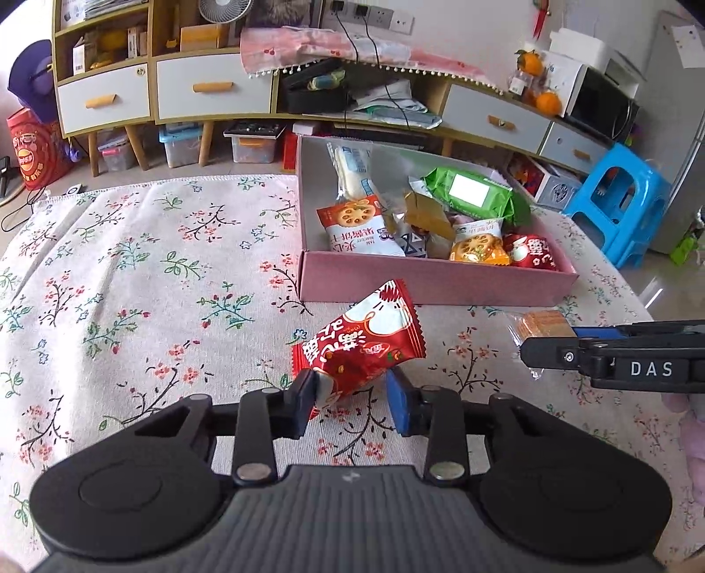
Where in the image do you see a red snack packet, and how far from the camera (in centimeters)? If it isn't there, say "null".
(359,346), 14.6 centimetres
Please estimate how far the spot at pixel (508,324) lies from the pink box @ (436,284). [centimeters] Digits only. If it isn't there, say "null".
7.9
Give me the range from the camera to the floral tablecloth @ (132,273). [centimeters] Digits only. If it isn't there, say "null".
21.1
